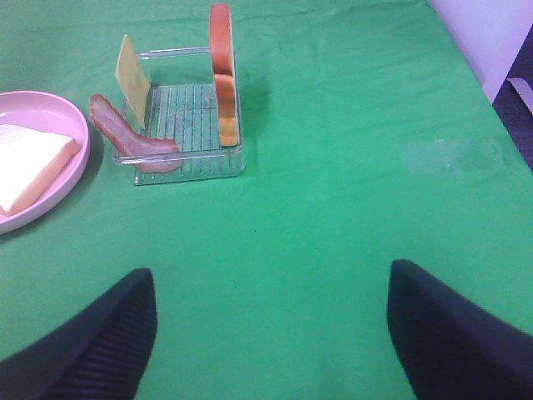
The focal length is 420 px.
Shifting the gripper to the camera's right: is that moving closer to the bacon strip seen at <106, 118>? no
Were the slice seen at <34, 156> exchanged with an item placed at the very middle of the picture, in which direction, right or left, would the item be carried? left
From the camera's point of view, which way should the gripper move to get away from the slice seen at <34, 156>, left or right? right
